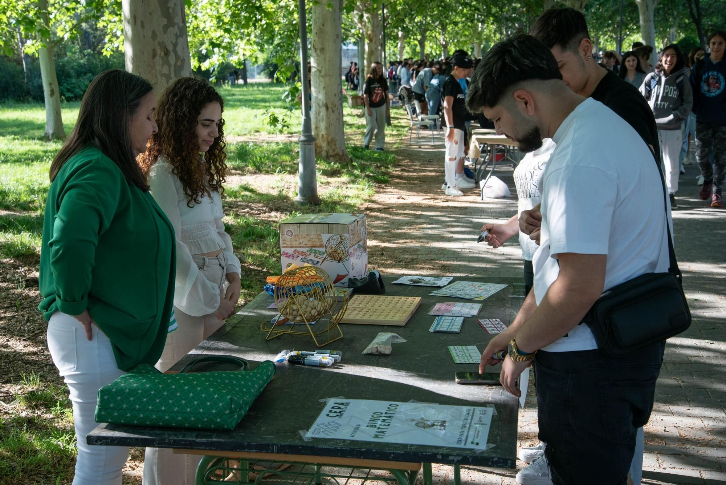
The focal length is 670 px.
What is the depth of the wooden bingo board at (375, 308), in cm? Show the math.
Opposite edges: (346, 307), (415, 310)
Physical size across the line of sight ≈ 31.4 cm
Size in pixels = √((415 - 346)² + (310 - 307)²) = 69 px
Distance = focal length × physical size / size in pixels = 670 × 31.4 / 69 = 304.9 cm
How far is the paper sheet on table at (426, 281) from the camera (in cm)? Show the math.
Opposite edges: (393, 281), (448, 283)
Physical size across the line of sight ≈ 29.4 cm
Size in pixels = √((448 - 393)² + (283 - 281)²) = 55 px
Distance = focal length × physical size / size in pixels = 670 × 29.4 / 55 = 358.1 cm
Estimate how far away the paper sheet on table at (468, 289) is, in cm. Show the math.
Opposite edges: (429, 294), (507, 284)
Physical size across the line of sight ≈ 39.7 cm
Size in pixels = √((507 - 429)² + (294 - 284)²) = 79 px
Distance = focal length × physical size / size in pixels = 670 × 39.7 / 79 = 336.7 cm
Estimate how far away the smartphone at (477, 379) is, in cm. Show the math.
Opposite edges: (455, 377), (499, 379)
Physical size across the line of sight ≈ 15.1 cm
Size in pixels = √((499 - 455)² + (379 - 377)²) = 44 px
Distance = focal length × physical size / size in pixels = 670 × 15.1 / 44 = 229.9 cm
